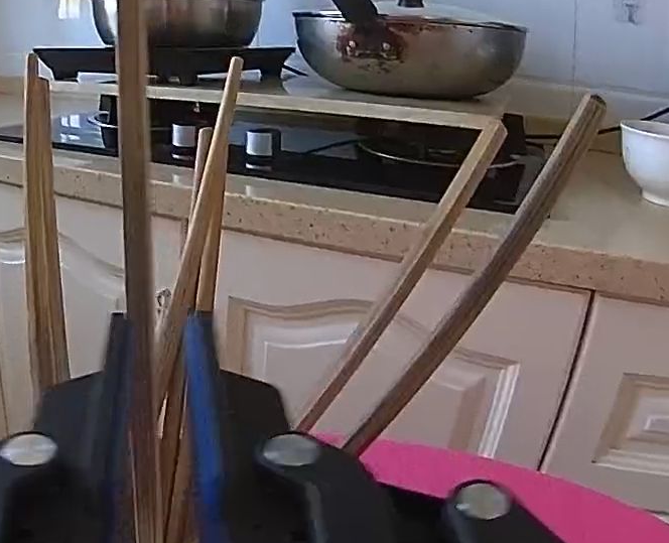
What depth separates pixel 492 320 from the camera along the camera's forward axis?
0.528m

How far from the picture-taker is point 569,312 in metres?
0.503

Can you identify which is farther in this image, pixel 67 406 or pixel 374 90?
pixel 374 90

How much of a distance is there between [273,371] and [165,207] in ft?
0.654

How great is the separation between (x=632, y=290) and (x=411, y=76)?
33.6 centimetres

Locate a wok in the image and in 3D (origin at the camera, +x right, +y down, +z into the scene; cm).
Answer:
[408,52], at (8.7, -22.9, 63.9)

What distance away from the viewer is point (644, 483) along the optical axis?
1.738 feet

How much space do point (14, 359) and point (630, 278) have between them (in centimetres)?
75.8

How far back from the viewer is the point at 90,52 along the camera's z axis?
73.1 cm

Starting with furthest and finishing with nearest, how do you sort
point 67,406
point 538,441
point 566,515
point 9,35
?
point 9,35 → point 538,441 → point 566,515 → point 67,406

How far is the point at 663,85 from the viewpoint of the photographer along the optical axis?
2.916 feet

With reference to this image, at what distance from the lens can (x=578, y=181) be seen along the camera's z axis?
0.700 metres

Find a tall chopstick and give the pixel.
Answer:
(133,158)

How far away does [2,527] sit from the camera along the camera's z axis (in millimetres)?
60

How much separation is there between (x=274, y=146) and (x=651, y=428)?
1.615 ft

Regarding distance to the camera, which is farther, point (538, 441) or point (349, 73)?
point (349, 73)

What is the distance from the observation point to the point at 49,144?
185mm

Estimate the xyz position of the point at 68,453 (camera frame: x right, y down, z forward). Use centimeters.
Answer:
(-3.4, 2.6, 7.7)

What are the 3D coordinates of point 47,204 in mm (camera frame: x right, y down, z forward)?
(-90, -20, 181)
